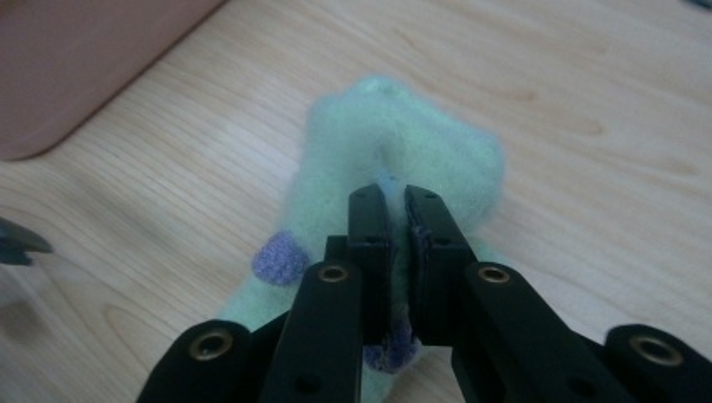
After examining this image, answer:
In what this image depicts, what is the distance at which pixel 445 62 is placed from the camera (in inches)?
9.02

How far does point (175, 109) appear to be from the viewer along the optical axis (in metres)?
0.21

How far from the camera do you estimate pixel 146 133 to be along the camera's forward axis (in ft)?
0.67

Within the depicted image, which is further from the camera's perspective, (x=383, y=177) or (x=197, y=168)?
(x=197, y=168)

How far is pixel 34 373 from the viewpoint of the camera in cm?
15.1

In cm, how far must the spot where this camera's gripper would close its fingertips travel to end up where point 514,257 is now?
9.5

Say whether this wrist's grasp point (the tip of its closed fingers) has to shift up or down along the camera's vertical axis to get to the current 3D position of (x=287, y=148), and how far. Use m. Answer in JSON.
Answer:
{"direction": "up", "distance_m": 0.035}

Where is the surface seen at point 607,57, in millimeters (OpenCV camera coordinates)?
(162, -92, 234)

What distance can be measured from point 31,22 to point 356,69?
0.513 feet

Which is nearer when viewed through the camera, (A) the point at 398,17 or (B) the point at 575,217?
(B) the point at 575,217

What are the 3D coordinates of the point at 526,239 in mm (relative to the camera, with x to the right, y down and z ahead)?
(84, 19, 179)

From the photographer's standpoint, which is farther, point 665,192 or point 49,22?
point 665,192

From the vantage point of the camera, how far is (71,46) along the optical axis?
0.17m

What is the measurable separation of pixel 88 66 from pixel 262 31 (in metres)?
0.10

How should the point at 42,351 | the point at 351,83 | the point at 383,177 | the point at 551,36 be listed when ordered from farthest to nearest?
the point at 551,36
the point at 351,83
the point at 42,351
the point at 383,177

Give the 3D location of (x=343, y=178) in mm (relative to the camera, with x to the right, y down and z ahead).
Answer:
(-3, -6, 94)

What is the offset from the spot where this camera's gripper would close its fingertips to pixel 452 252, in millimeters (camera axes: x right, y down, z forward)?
(9, 3, -45)

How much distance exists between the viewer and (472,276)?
0.212 ft

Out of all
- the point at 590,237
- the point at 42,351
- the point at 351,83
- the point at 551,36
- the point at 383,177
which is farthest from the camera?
the point at 551,36

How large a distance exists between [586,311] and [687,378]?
0.14m

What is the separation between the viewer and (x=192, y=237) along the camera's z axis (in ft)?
0.58

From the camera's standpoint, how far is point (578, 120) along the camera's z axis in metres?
0.21

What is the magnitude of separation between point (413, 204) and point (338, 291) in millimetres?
32

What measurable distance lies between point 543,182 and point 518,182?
0.01 metres

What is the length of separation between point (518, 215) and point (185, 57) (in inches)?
8.54

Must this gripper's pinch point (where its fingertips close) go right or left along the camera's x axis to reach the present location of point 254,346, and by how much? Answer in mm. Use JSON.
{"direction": "left", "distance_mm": 24}

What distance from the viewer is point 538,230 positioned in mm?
182
